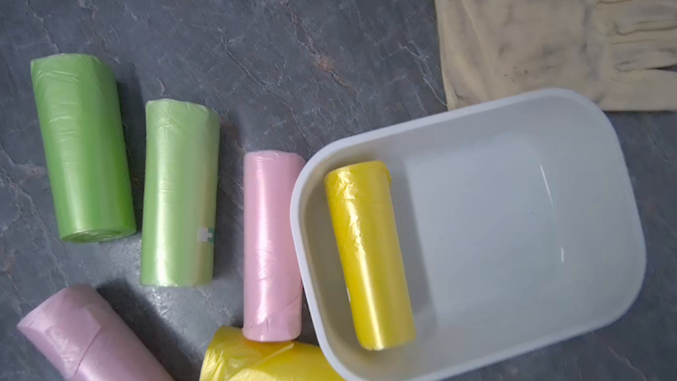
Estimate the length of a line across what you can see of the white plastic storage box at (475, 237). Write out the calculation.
True size ≈ 23.8 cm
Edges: (303, 283), (633, 196)
Size in pixels = √((633 − 303)² + (283 − 196)²) = 341 px
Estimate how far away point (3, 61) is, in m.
0.262
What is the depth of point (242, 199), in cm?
27.3
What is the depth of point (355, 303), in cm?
23.1
